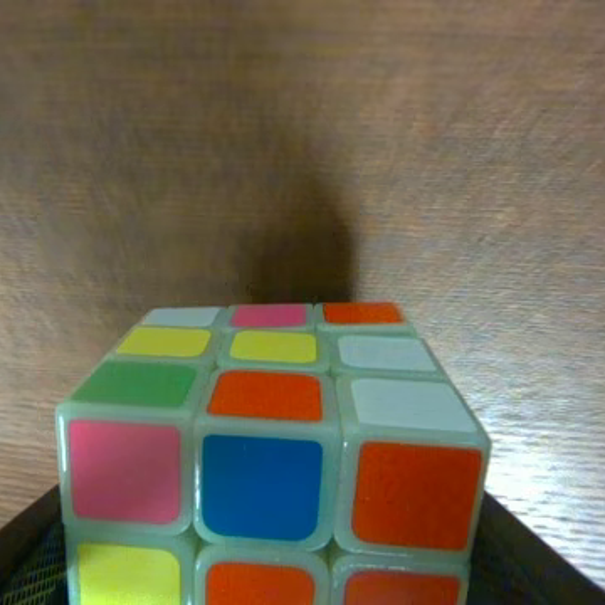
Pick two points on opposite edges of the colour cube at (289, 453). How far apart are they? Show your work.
True size ≈ 5.4 cm
Edges: (60, 457), (488, 451)
Size in pixels = sqrt((488 - 60)^2 + (457 - 451)^2) = 428 px
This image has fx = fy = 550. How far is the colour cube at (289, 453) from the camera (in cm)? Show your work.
Distance from the camera = focal length * true size / size in pixels = 550 * 5.4 / 428 = 6.9 cm
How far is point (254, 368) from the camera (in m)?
0.08
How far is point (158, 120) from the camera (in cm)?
13.0
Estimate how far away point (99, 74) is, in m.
0.13
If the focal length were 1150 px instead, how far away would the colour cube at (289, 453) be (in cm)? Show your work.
Distance from the camera = focal length * true size / size in pixels = 1150 * 5.4 / 428 = 14.5 cm
